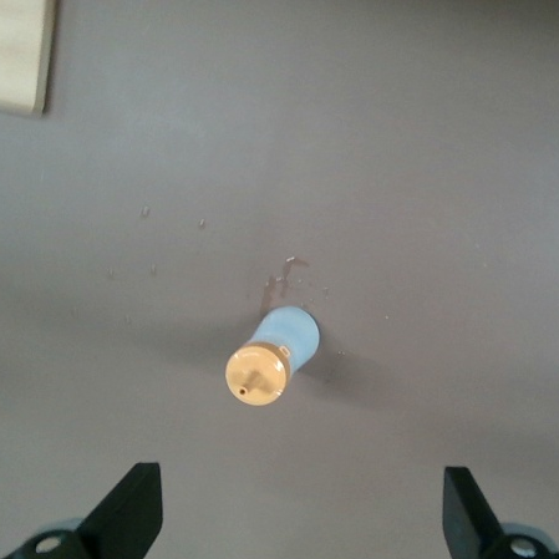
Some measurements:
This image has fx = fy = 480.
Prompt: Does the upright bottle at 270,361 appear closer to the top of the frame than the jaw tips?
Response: yep

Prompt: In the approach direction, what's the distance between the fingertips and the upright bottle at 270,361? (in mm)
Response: 246mm

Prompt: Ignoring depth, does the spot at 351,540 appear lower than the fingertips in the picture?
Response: yep

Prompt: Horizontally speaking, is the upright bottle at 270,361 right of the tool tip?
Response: nope

